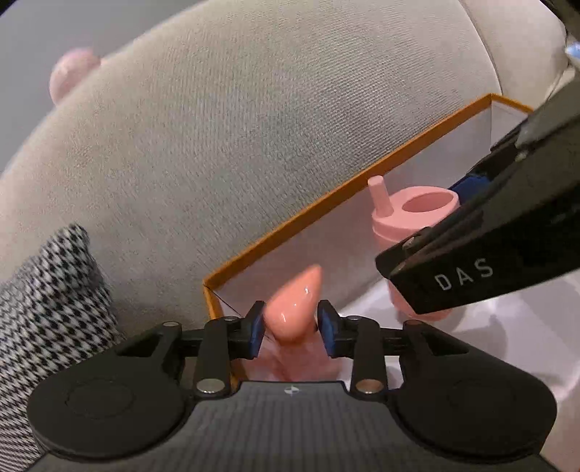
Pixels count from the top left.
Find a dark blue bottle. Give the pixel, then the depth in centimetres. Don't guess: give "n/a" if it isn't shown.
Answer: n/a
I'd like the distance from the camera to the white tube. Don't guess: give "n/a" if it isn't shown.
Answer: n/a
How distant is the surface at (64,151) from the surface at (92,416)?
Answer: ~20.2 cm.
